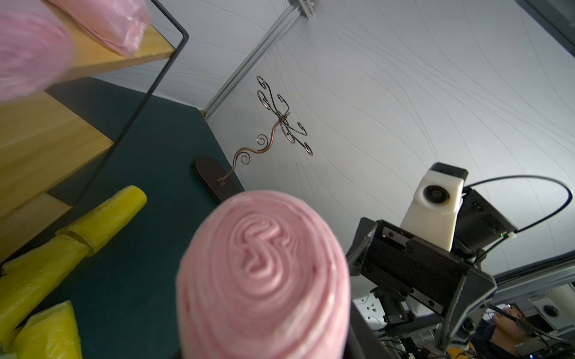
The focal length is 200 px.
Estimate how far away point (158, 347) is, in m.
0.348
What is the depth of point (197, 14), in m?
0.586
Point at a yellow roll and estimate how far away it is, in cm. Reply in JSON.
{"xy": [102, 222], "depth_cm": 34.8}
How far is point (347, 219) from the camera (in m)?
0.696
